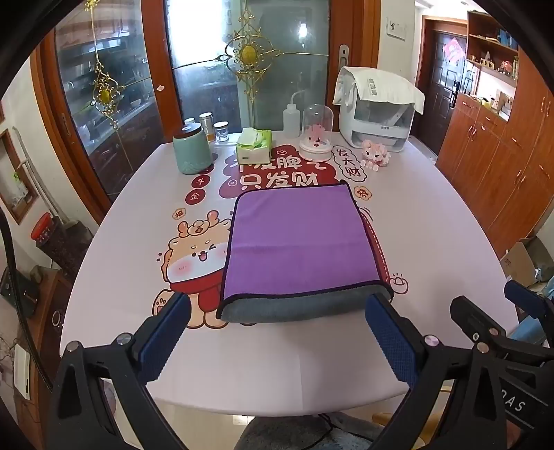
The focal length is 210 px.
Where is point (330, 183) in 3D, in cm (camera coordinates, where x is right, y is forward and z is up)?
(14.9, 55.1, 13.9)

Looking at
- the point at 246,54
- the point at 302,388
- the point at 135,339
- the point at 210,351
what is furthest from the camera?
the point at 246,54

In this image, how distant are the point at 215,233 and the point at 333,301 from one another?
27.7cm

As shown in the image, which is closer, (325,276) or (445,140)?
(325,276)

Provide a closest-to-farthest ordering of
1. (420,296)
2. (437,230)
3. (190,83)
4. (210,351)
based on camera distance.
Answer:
(210,351), (420,296), (437,230), (190,83)

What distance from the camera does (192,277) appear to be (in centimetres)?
37.7

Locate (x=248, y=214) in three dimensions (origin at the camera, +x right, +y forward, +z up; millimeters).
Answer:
(-61, 472, 44)

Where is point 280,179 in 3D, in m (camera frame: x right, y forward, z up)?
(0.015, 0.564, 0.149)

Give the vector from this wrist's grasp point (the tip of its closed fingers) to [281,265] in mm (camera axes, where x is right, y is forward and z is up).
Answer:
(11, 255, -21)

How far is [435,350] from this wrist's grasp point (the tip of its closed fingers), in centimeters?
9.8

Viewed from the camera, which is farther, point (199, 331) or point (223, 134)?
point (223, 134)

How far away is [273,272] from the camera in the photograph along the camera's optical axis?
0.376 m

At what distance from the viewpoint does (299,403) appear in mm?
235

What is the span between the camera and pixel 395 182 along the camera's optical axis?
0.559 metres

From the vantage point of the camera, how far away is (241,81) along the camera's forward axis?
25.80 inches

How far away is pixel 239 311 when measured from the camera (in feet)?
1.030

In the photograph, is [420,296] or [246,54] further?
[246,54]

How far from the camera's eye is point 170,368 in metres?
0.264

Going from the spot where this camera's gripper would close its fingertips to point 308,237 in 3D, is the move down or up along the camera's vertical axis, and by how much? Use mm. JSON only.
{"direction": "up", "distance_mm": 29}

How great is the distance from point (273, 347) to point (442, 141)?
3.228 metres

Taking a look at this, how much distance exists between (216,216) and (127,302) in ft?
0.910

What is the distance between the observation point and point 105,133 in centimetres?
106.3

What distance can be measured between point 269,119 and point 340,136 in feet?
1.058

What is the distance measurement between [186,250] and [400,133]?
0.777 metres

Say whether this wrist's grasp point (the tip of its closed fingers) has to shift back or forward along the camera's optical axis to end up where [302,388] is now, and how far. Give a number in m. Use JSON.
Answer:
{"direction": "forward", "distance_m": 0.120}

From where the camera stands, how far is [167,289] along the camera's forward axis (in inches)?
14.07

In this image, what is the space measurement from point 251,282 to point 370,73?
0.707 m
